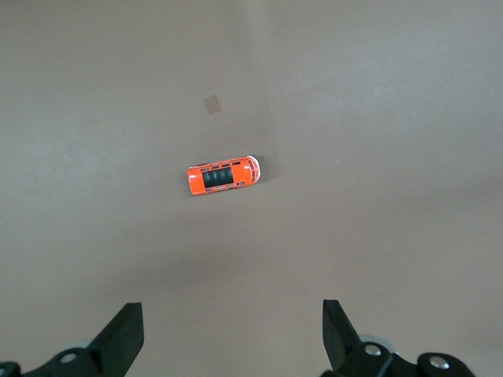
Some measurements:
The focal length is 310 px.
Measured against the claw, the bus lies left.
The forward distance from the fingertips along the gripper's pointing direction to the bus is fourteen inches.
